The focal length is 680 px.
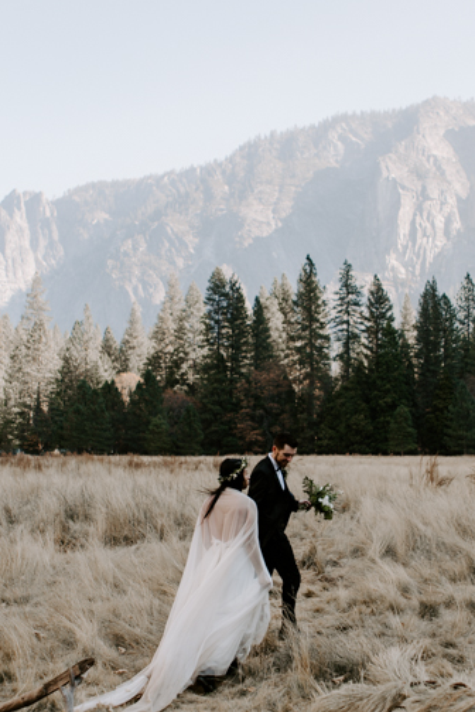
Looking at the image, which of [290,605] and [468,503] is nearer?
[290,605]

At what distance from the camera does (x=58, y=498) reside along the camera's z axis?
1101 cm

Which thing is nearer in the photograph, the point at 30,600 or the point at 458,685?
the point at 458,685

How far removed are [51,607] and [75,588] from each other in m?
0.44

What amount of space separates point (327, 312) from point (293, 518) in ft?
178

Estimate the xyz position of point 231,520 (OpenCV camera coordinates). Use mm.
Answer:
(-56, 1438, 5838)

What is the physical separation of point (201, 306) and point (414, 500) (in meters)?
69.8

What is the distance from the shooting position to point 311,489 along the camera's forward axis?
7083 millimetres

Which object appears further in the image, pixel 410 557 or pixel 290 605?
pixel 410 557

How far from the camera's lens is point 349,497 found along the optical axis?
11.5 metres

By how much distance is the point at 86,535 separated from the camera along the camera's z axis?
9.75 meters

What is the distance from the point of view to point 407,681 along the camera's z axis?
6.89ft

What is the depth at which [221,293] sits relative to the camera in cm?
6461

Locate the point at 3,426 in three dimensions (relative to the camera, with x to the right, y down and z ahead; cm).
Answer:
(-2391, 739, 6908)

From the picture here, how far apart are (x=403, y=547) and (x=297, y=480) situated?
31.6ft

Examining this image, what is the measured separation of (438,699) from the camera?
2022mm

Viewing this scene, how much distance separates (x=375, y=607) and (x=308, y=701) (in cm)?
203

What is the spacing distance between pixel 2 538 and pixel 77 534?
108 centimetres

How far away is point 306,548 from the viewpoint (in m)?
8.62

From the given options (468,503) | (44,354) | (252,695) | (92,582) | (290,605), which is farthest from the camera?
(44,354)

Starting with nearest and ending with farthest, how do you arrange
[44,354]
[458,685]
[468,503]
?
1. [458,685]
2. [468,503]
3. [44,354]

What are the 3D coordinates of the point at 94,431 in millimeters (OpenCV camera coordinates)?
(-11736, 6258, 55199)

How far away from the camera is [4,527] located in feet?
32.4
